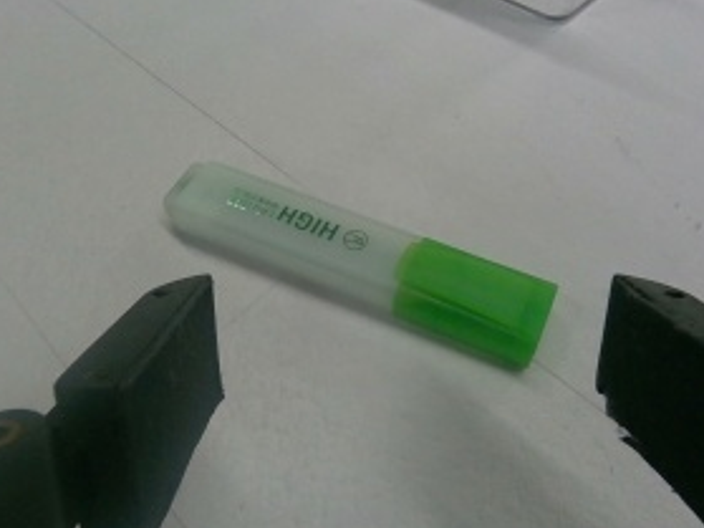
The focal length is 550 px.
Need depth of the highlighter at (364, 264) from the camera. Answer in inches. about 6.1 in
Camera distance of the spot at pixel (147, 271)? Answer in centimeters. about 17.6 cm
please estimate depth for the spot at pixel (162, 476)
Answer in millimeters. about 73 mm
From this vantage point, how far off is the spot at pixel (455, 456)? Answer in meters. about 0.136 m
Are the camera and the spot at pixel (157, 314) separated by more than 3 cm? yes
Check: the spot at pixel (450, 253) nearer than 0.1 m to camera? no
